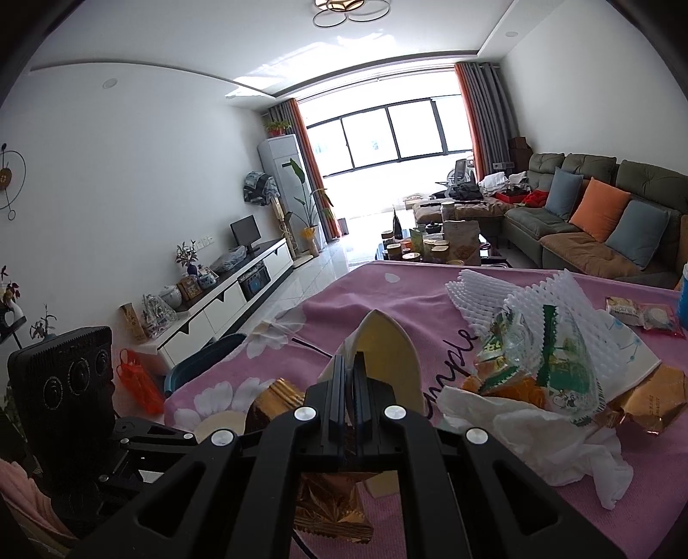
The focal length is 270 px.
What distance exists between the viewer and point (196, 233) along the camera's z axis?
1921 mm

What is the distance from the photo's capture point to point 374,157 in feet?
13.349

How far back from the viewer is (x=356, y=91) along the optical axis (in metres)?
2.891

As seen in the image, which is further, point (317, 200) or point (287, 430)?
point (317, 200)

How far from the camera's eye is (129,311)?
1.209m

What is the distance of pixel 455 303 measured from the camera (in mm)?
270

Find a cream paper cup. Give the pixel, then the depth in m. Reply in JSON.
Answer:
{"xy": [387, 344], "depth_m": 0.116}

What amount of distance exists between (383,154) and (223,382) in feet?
15.092

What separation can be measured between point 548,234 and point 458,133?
332.9 centimetres

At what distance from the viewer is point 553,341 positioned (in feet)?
0.369

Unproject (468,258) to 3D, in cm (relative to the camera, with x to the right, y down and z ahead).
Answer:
(48.0, -15.5, 96.0)

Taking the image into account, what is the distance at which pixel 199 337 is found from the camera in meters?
1.512

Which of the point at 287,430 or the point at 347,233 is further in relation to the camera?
the point at 347,233

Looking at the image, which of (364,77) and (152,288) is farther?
(364,77)

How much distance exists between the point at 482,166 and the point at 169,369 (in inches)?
144.11

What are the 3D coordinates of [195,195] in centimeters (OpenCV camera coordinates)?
(-131.1, -89.6, 190.6)

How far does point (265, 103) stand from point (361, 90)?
1355 mm

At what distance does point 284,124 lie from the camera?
2725mm
